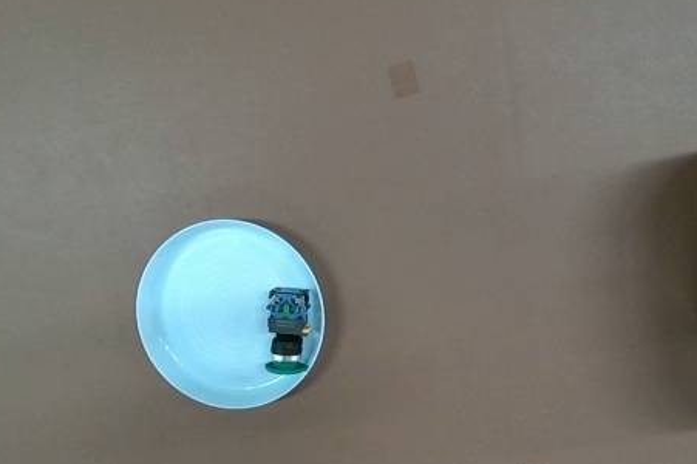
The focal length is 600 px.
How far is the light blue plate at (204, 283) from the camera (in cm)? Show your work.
Actual span ≈ 18.2 cm
Opposite edges: (230, 220), (230, 407)
Span in pixels = 407 - 220 = 187 px
Distance from the camera = focal length · actual span / span in pixels = 600 · 18.2 / 187 = 58.4 cm
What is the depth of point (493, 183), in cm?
54.8
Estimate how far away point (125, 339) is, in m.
0.60
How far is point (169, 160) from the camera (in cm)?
57.5
